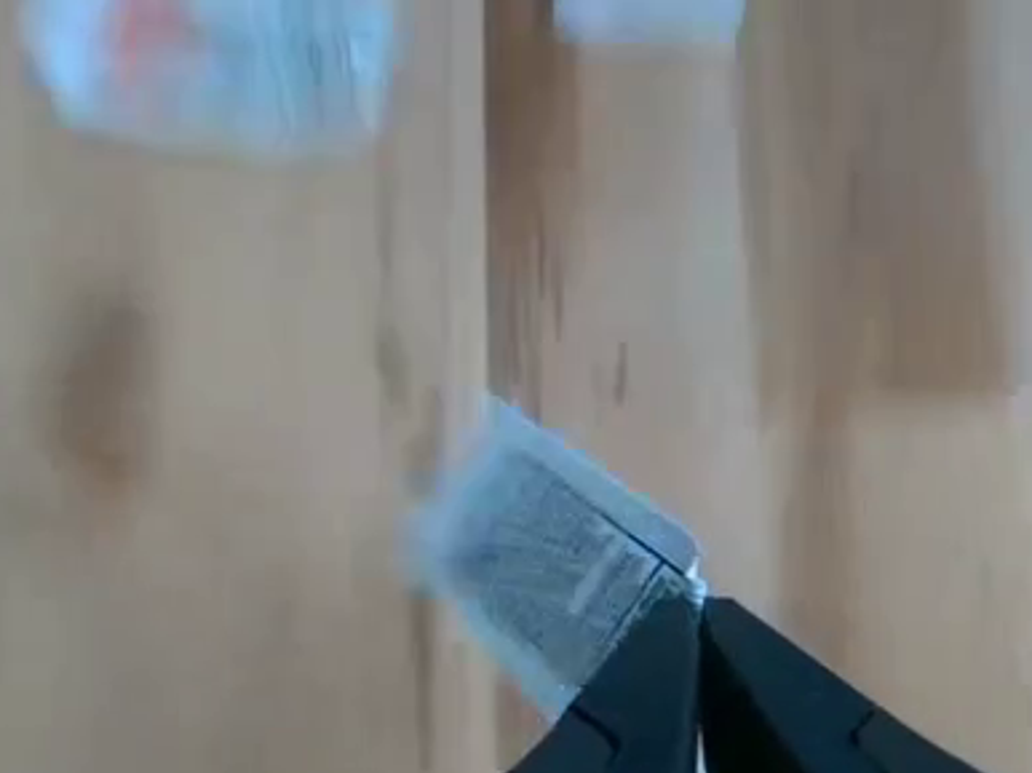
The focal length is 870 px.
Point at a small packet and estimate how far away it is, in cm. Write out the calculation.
Pixel: (193, 76)
Opposite edges: (41, 78), (389, 78)
Size in the image = 389 - 41 = 348 px
Physical size ≈ 6.1 cm
Depth = focal length * physical size / size in the image = 870 * 6.1 / 348 = 15.2 cm
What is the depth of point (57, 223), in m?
0.146
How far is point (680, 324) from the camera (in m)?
0.144
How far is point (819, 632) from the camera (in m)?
0.138
